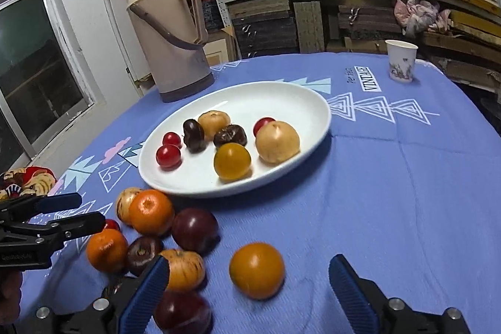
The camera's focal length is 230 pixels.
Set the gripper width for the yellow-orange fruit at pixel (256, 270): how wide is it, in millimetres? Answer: About 37 millimetres.
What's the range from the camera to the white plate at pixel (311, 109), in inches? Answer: About 11.1 inches.
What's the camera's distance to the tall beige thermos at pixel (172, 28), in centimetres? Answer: About 39.8 centimetres.
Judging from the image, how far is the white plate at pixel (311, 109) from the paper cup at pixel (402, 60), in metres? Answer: About 0.272 metres.
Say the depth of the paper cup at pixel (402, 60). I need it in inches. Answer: About 12.3 inches.
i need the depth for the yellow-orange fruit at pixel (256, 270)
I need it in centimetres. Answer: About 13.9 centimetres.
